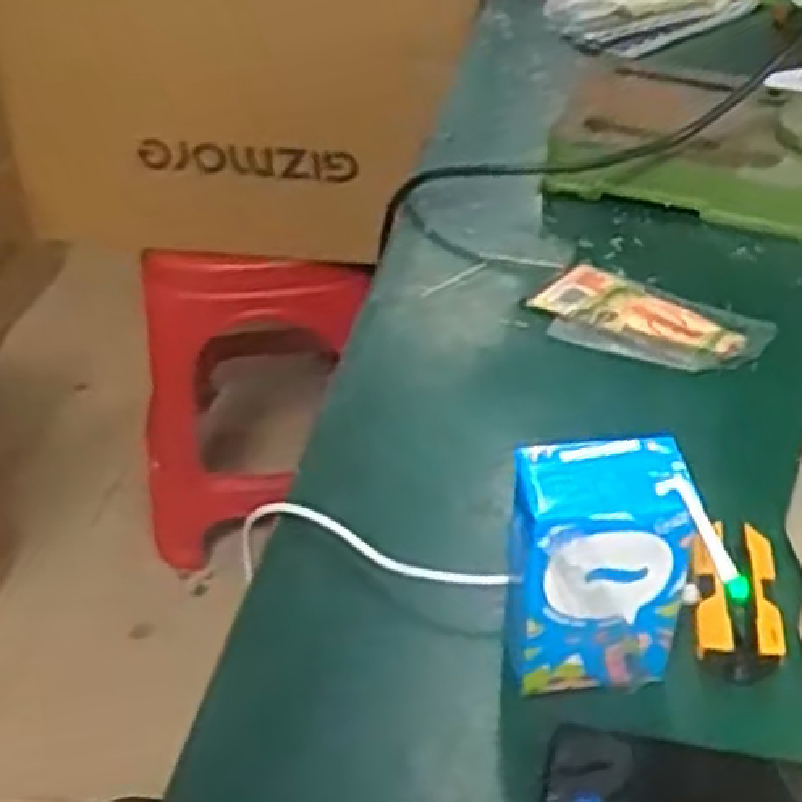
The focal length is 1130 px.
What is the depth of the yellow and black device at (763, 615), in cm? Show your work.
Opposite edges: (738, 525), (764, 677)
True size ≈ 7.0 cm
Apparent size = √((764 − 738)² + (677 − 525)²) = 154 px
Distance = focal length × true size / apparent size = 1130 × 7.0 / 154 = 51.4 cm
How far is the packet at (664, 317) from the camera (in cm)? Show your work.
Opposite edges: (540, 289), (753, 358)
True size ≈ 14.0 cm
Apparent size = √((753 − 540)² + (358 − 289)²) = 224 px
Distance = focal length × true size / apparent size = 1130 × 14.0 / 224 = 70.6 cm
